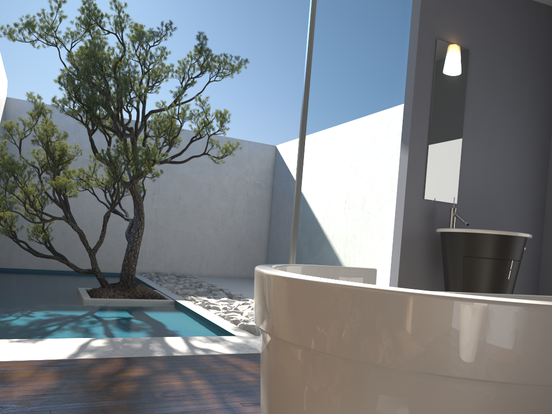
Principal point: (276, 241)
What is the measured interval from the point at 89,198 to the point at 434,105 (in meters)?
6.36

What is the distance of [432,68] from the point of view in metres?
3.77

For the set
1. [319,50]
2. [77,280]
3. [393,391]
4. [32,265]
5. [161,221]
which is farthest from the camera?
[161,221]

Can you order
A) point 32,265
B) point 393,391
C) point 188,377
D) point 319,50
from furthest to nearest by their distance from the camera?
1. point 32,265
2. point 319,50
3. point 188,377
4. point 393,391

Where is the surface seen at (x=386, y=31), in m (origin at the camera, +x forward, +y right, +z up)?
(3.70, 0.86, 1.63)

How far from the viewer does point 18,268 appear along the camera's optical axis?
783cm

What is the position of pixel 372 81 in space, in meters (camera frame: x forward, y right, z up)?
(3.66, 0.74, 1.23)

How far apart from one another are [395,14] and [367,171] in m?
1.26

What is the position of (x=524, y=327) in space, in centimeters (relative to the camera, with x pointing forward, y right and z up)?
(77, 40, -14)

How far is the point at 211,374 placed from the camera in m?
2.70

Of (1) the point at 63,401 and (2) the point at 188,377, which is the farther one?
(2) the point at 188,377

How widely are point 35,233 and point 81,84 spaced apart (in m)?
1.97

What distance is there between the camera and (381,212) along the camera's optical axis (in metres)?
3.74

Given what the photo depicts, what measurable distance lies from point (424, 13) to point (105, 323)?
12.0ft

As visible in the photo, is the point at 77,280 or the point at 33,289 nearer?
the point at 33,289

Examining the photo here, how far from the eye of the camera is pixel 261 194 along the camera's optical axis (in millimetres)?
9699

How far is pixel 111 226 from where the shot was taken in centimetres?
844

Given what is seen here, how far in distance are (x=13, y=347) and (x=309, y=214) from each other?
211 centimetres

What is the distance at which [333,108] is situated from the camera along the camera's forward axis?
3.52m

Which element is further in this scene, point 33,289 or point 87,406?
point 33,289

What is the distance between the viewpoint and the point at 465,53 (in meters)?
3.90

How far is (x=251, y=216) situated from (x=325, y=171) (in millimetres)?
6170

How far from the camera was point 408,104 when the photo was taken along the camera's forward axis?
3729 mm
